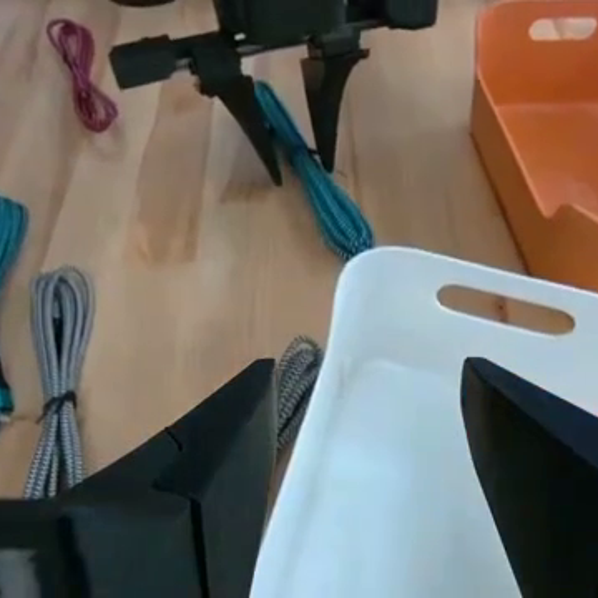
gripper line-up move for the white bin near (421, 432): right: 31 millimetres, then down: 94 millimetres
